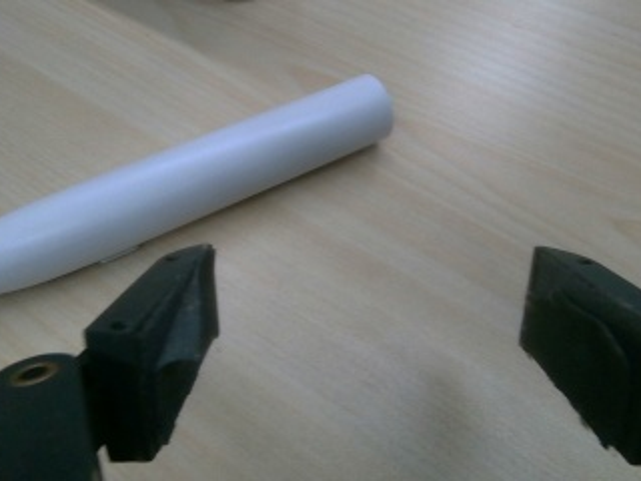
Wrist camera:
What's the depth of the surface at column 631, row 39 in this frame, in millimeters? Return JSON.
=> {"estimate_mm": 214}
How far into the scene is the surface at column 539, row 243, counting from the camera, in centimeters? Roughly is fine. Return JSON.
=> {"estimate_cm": 15}
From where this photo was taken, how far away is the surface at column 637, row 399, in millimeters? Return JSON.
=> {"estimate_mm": 65}
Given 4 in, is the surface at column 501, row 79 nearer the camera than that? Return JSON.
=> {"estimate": false}
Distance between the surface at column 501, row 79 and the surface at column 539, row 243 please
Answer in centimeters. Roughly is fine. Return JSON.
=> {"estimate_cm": 9}
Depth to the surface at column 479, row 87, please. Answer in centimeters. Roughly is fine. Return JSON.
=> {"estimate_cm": 19}
